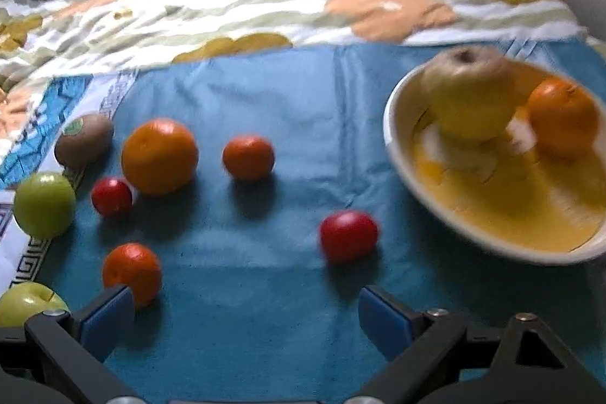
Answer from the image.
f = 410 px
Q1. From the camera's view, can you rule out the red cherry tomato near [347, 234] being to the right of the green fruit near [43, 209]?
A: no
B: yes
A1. A

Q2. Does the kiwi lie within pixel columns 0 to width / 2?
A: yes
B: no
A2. A

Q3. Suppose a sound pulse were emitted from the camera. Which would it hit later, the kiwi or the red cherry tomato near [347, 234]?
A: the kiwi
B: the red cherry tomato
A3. A

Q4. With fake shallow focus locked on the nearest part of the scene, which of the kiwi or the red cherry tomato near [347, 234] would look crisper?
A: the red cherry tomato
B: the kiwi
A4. A

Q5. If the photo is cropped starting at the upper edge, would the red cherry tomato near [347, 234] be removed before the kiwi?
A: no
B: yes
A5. A

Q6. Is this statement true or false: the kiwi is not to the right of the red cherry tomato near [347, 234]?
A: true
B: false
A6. A

